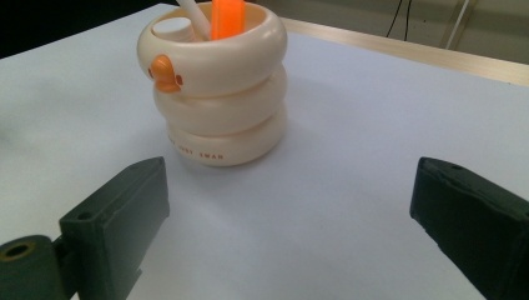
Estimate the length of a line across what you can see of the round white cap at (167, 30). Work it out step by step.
Physical size ≈ 2.5 cm
Opposite edges: (152, 30), (192, 30)
Size in pixels = 192 - 152 = 40 px
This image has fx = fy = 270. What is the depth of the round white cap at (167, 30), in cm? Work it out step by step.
Depth = focal length × physical size / size in pixels = 270 × 2.5 / 40 = 16.9 cm
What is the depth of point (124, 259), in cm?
6.6
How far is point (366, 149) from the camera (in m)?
0.221
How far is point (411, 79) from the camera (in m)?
0.292
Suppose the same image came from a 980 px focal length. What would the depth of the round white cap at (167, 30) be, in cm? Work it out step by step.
Depth = focal length × physical size / size in pixels = 980 × 2.5 / 40 = 61.2 cm
